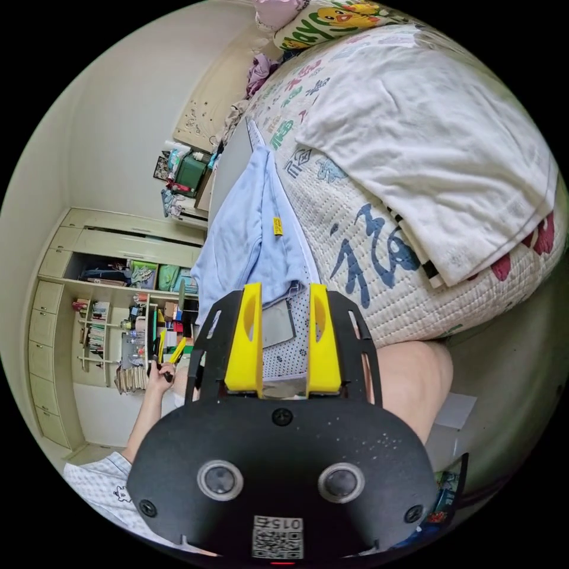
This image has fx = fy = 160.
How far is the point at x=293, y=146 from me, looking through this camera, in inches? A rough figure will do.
That's 13 in.
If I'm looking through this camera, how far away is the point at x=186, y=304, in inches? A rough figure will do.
It's roughly 89 in from the lens.
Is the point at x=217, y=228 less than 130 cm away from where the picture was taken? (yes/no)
Yes.
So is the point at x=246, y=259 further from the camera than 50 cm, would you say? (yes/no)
No.
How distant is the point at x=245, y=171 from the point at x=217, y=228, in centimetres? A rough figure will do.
That's roughly 21 cm.
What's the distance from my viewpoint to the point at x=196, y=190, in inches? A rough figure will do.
80 in or so.
